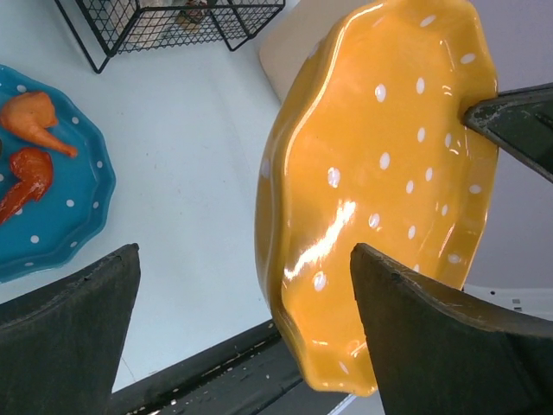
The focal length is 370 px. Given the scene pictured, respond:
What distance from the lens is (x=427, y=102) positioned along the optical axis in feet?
0.66

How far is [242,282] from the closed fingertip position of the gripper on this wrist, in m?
0.34

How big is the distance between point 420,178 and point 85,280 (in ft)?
0.58

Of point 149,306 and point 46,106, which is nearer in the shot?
point 46,106

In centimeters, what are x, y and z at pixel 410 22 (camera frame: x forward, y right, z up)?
(17.0, 6.0, 8.3)

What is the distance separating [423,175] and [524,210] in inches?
25.66

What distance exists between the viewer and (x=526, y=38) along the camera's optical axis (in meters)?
0.70

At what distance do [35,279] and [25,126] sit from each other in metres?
0.14

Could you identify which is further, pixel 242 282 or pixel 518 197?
pixel 518 197

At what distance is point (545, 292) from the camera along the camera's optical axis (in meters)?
0.50

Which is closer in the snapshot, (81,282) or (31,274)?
(81,282)

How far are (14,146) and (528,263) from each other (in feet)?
2.80

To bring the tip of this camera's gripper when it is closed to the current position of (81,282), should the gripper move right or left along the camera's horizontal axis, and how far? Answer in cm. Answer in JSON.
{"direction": "left", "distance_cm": 4.1}

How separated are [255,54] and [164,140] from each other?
274mm

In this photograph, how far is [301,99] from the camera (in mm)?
127

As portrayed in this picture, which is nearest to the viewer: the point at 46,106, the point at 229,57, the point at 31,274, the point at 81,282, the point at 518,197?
the point at 81,282

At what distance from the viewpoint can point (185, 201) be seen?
17.67 inches

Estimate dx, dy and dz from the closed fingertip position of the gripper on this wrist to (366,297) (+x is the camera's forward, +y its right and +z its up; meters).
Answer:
(-0.017, 0.044, -0.012)

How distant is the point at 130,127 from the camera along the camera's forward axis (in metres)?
0.42

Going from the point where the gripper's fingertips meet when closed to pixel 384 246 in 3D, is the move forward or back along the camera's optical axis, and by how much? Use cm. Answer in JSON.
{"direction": "forward", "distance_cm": 5.0}

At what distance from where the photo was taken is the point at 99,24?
42.2cm

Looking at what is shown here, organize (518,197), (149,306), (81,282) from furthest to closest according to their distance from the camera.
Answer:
(518,197) → (149,306) → (81,282)

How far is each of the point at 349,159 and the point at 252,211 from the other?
36.5 cm

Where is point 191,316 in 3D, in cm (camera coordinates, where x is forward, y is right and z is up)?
(41.2, -9.6, -12.2)

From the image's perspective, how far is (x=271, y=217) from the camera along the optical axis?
5.17 inches

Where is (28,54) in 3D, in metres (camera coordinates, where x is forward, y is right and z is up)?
(0.365, -0.259, 0.159)

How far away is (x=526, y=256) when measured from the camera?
74.6 cm
